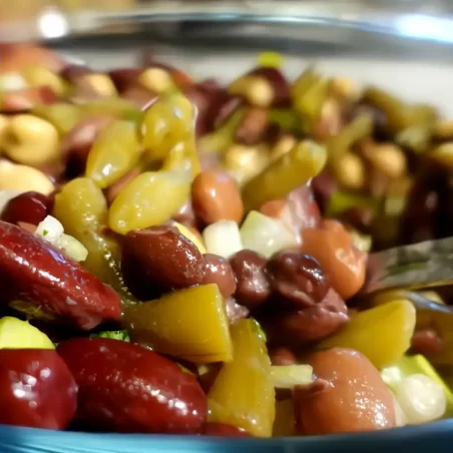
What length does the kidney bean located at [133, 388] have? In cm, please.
1.5 cm
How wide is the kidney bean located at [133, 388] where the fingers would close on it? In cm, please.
0.8 cm
